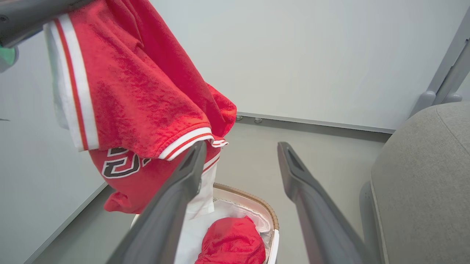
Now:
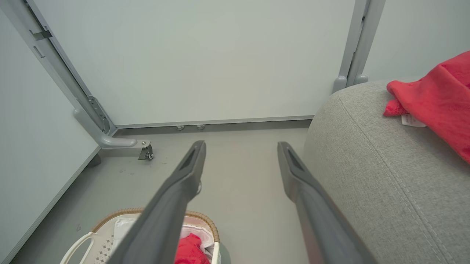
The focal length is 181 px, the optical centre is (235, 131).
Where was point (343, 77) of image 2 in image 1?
[432, 93]
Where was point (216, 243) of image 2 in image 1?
[276, 231]
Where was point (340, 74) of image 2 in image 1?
[429, 89]
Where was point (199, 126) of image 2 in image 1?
[257, 119]
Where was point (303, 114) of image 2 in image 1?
[372, 125]
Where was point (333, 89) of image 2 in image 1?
[418, 104]
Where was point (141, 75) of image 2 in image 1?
[216, 63]
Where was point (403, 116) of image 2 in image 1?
out of view
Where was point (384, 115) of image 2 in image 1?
out of view
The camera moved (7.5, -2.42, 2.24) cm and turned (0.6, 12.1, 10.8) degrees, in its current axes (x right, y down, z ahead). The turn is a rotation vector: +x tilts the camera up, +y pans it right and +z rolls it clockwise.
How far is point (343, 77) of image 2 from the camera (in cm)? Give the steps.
In image 1: (432, 93)
Lens distortion: too large to triangulate
Depth: about 58.8 cm
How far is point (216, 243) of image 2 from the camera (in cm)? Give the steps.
In image 1: (276, 231)
Lens distortion: small
Corrected for the turn = (276, 231) rotated by (-0.6, -12.1, -10.8) degrees = (255, 224)
Disparity in x = 255 - 216 = 39 px
Pixels from centre = 255 - 235 = 20 px
Depth = (focal length * move right - pixels from centre * move ahead) / disparity = (181 * 7.5 - 20 * 2.24) / 39 = (1357.5 - 44.8) / 39 = 1312.7 / 39 = 33.7 cm
